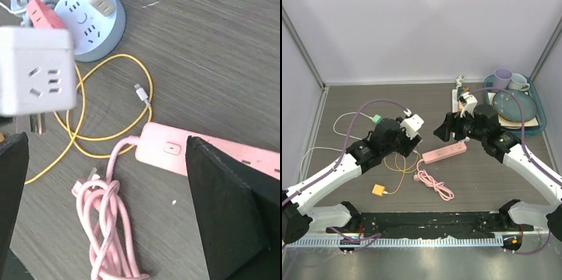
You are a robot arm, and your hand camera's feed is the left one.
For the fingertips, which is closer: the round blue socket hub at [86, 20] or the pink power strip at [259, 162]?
It would be the pink power strip.
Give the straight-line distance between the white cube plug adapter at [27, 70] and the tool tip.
Close to 8.8 centimeters.
